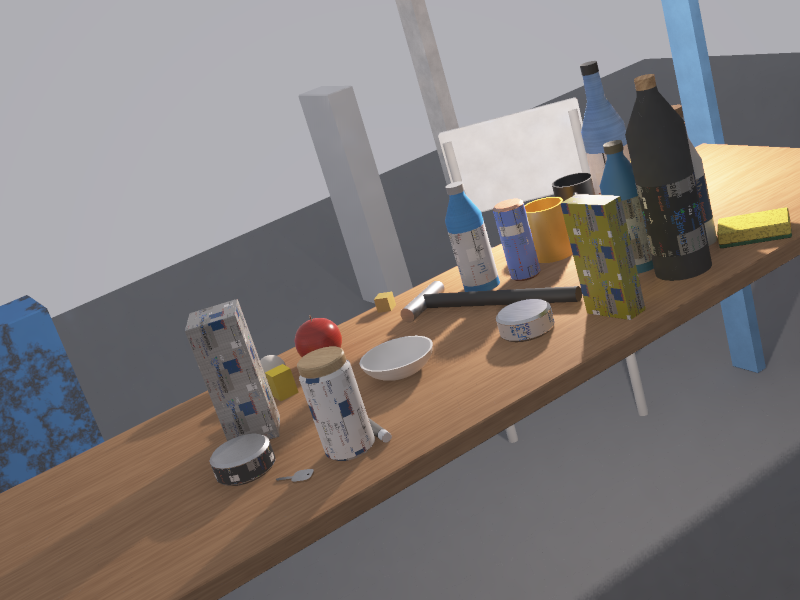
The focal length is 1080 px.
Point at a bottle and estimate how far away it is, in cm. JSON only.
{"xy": [666, 185], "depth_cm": 160.7}
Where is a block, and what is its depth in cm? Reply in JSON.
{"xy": [281, 382], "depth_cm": 166.0}
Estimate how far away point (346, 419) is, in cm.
140.0
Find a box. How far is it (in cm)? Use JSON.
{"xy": [603, 255], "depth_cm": 156.2}
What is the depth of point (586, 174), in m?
2.007
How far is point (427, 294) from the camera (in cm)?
184.4
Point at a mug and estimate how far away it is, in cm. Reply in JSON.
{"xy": [548, 229], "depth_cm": 186.8}
